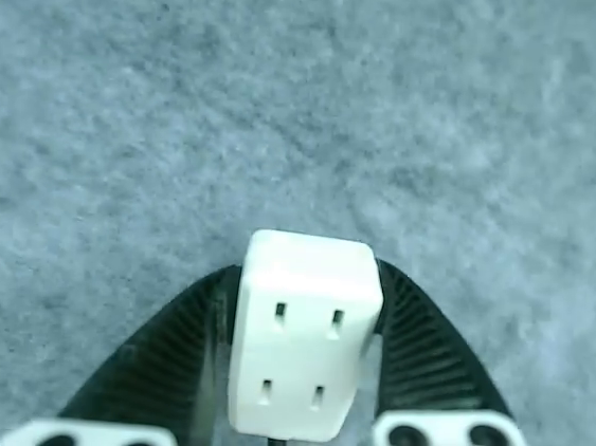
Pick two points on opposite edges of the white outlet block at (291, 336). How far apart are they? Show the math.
True size ≈ 3.1 cm
Edge pixels: (235, 329), (367, 347)
Apparent size = √((367 − 235)² + (347 − 329)²) = 133 px
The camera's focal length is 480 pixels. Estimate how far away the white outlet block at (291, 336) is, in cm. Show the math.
Depth = focal length × true size / apparent size = 480 × 3.1 / 133 = 11.2 cm
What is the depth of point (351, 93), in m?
0.13
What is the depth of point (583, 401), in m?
0.14
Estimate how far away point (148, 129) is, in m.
0.13
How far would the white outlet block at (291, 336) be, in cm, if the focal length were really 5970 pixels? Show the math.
Depth = focal length × true size / apparent size = 5970 × 3.1 / 133 = 139.2 cm
